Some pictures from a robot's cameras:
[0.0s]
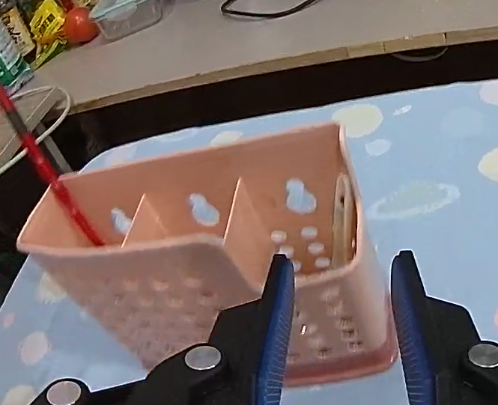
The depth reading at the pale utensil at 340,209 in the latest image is 23.9 centimetres.
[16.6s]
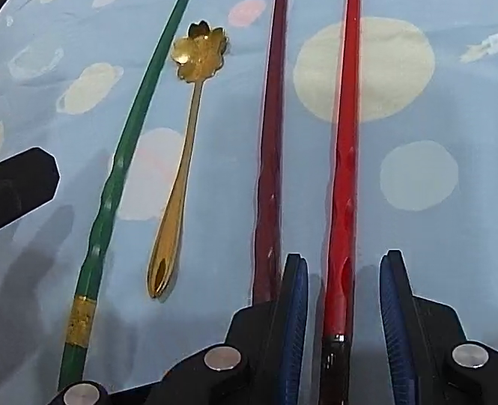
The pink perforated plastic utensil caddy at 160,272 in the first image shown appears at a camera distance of 21.1 centimetres.
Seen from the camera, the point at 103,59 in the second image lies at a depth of 24.0 centimetres.
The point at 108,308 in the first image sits 25.9 centimetres from the camera.
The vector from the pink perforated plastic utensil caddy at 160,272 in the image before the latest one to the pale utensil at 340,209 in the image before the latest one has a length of 9.8 centimetres.
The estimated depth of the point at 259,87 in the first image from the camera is 59.8 centimetres.
